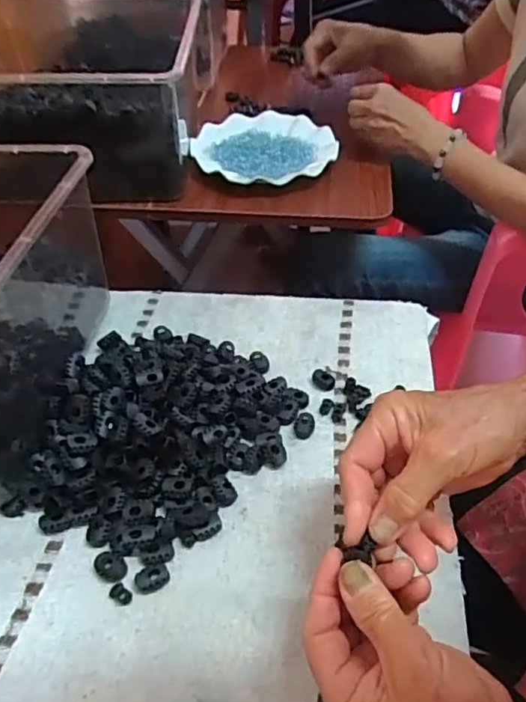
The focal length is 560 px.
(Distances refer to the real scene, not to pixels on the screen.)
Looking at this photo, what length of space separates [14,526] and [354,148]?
23.74 inches

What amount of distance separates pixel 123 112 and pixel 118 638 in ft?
1.650

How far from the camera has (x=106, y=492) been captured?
1.385 feet

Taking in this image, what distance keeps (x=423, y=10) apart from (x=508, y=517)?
44.12 inches

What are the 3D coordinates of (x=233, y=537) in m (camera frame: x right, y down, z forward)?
(-0.020, 0.136, 0.401)

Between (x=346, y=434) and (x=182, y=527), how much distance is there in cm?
15.0

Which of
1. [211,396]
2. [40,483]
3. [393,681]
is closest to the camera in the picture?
[393,681]

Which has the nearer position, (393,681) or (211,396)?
(393,681)

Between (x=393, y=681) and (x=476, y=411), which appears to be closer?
(x=393, y=681)

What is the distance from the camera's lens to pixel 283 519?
409 mm

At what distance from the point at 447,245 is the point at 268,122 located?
0.996 ft

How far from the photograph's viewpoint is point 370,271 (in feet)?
2.600

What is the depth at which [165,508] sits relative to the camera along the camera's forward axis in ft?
1.375

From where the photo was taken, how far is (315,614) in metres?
0.292

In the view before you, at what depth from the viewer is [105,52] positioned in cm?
102.0

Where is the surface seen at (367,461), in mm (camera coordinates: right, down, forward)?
(62, 66, 320)

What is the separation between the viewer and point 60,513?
416mm

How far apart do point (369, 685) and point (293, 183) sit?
0.558 m

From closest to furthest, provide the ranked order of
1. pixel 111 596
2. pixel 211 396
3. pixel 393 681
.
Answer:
pixel 393 681 → pixel 111 596 → pixel 211 396

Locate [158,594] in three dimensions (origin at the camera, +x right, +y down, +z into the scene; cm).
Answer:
(-6.8, 16.5, 37.6)

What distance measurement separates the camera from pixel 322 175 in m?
0.704

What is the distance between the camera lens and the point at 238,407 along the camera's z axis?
1.511ft

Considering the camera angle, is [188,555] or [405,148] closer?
[188,555]
